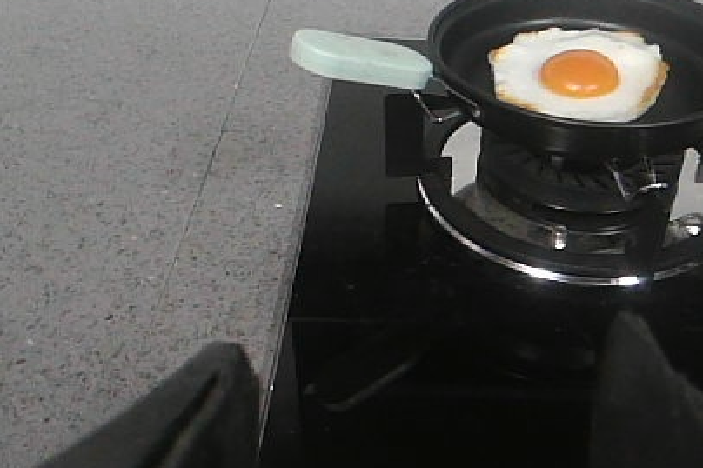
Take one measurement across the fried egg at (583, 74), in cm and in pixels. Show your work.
True size ~ 8.8 cm
Edge pixels: (492, 71), (664, 78)
Size in pixels = sqrt((664 - 492)**2 + (78 - 71)**2) = 172 px
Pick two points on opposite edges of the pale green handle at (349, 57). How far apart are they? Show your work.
True size ~ 6.4 cm
Edge pixels: (290, 47), (433, 72)
Size in pixels = sqrt((433 - 290)**2 + (72 - 47)**2) = 145 px
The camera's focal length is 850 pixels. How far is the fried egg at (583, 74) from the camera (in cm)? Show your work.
Distance from the camera = focal length * true size / size in pixels = 850 * 8.8 / 172 = 43.5 cm
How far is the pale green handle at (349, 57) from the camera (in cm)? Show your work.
Distance from the camera = focal length * true size / size in pixels = 850 * 6.4 / 145 = 37.5 cm
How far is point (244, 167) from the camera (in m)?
0.49
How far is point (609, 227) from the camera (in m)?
0.43
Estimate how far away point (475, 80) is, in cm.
44.1
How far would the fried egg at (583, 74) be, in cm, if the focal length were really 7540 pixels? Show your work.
Distance from the camera = focal length * true size / size in pixels = 7540 * 8.8 / 172 = 385.8 cm
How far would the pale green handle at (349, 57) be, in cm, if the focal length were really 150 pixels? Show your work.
Distance from the camera = focal length * true size / size in pixels = 150 * 6.4 / 145 = 6.6 cm
